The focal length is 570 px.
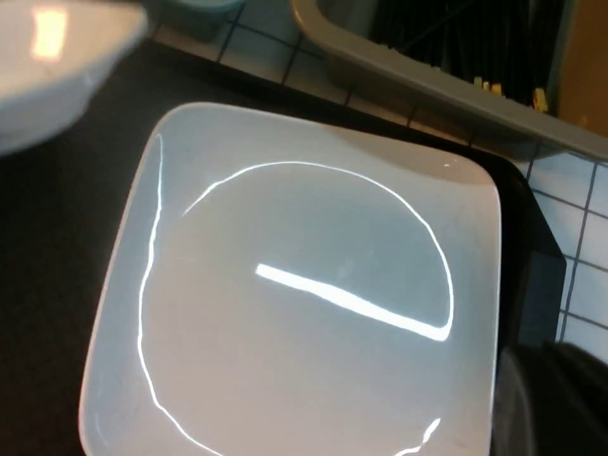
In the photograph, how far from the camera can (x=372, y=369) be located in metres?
0.36

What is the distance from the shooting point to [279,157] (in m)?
0.39

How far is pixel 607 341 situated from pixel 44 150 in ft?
1.30

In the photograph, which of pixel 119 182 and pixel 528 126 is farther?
pixel 119 182

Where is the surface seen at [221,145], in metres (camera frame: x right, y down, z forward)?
(-0.054, -0.054, 0.381)

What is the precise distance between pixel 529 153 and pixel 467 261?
0.10 metres

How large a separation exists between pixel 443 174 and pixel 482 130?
41 millimetres

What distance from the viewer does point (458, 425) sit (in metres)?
0.35

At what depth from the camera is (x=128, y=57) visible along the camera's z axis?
40.2 centimetres

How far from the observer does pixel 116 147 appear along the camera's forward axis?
383 mm

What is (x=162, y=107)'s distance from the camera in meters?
0.40

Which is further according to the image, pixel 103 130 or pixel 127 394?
pixel 103 130

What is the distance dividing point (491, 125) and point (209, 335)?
0.22 metres

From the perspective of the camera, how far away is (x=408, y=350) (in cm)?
36.2

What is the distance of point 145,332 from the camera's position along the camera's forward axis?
1.153 feet

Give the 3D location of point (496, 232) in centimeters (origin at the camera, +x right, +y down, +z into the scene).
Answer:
(12.7, 0.3, 37.5)

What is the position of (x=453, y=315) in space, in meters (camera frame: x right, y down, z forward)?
(0.098, 0.057, 0.370)

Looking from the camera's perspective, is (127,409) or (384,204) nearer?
(127,409)

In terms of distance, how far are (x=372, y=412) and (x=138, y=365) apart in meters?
0.14

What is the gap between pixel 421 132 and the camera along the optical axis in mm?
402

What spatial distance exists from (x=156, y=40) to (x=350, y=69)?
14.2 centimetres
